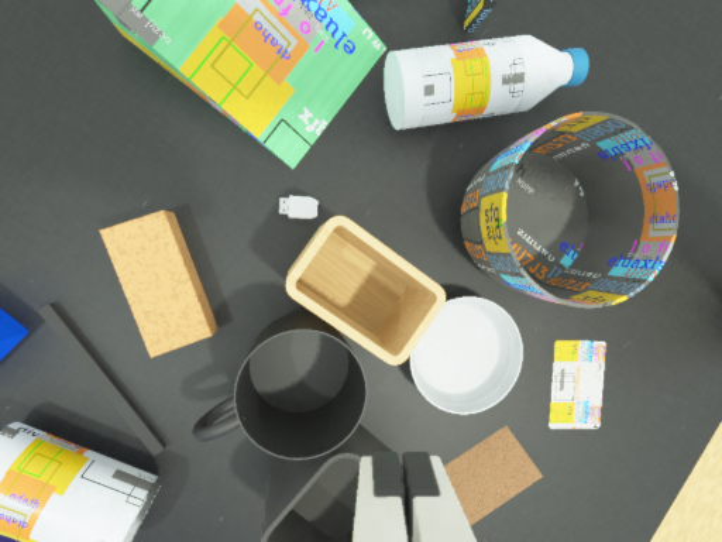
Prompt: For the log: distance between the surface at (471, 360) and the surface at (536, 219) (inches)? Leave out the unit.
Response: 5.7

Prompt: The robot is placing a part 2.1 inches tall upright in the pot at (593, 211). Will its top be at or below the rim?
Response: Yep.

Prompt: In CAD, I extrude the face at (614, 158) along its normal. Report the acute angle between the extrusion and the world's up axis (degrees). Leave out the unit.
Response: 87

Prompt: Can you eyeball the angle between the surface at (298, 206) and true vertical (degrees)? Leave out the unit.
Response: 90

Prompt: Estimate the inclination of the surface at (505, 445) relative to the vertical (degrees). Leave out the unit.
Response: 54

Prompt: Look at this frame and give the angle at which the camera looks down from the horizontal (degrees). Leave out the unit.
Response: 81

